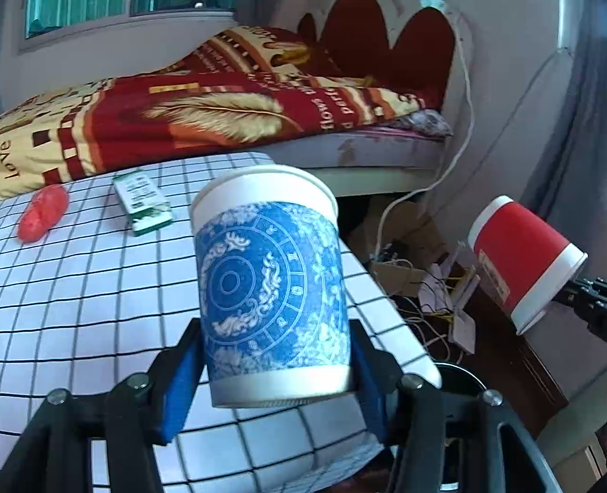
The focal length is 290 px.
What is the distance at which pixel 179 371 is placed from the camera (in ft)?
0.252

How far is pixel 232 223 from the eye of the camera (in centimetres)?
9.7

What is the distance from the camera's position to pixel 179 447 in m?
0.151

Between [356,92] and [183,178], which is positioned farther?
[356,92]

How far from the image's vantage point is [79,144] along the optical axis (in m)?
0.422

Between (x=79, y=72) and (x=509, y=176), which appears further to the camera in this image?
(x=79, y=72)

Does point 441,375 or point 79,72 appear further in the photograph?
point 79,72

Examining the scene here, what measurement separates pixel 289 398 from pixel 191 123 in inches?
22.69

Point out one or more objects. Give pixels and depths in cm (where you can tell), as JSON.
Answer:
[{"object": "blue-patterned paper cup", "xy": [273, 293], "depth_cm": 8.8}, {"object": "green-and-white carton", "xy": [143, 205], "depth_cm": 31.4}, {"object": "red crumpled wad", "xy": [43, 220], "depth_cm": 28.2}, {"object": "grid-patterned table", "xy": [22, 317]}]

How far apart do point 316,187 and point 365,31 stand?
1.430 meters

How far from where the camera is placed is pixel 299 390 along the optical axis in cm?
7.8

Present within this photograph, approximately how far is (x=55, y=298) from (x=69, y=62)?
1.969 meters

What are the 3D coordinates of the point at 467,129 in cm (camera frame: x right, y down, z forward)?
(58.9, -40.9, 84.4)

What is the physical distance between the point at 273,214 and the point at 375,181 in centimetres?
84.0

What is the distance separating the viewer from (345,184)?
2.728 feet

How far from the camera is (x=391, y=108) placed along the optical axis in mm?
746

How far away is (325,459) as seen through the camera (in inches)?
6.78

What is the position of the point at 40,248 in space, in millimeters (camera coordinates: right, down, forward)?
(-357, 1, 274)
